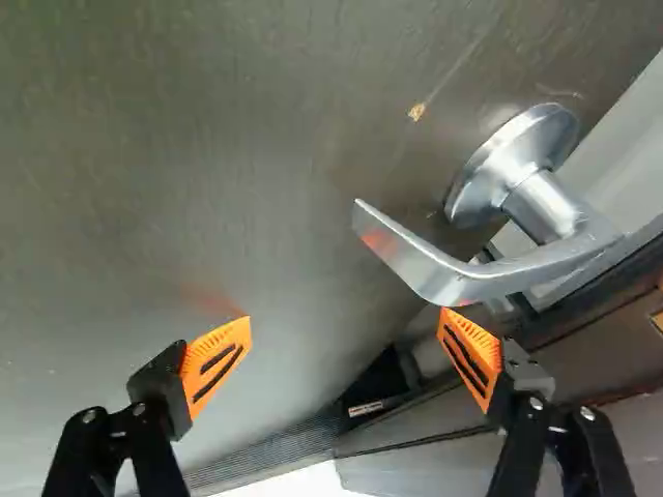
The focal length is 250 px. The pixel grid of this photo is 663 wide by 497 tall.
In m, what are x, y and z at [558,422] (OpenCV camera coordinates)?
(0.090, 0.068, 0.100)

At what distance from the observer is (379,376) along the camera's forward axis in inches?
41.56

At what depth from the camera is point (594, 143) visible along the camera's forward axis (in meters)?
0.401

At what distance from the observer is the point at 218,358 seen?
142mm

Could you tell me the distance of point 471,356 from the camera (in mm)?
137

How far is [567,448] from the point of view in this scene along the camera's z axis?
9.9 centimetres

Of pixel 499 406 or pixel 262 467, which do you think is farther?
pixel 262 467

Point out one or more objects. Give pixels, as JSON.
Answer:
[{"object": "handle", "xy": [450, 282]}]

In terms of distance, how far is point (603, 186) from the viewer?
15.53 inches

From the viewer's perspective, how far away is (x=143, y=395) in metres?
0.101

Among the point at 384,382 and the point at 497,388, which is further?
the point at 384,382

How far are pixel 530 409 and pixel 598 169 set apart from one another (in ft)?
1.657

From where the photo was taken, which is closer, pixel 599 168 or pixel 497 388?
pixel 497 388

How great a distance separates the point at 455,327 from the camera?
0.517 feet

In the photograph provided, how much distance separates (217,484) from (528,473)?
0.979 meters

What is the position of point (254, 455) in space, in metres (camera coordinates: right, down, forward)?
(-0.282, 0.634, 0.789)

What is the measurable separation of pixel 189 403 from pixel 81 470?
0.042 m
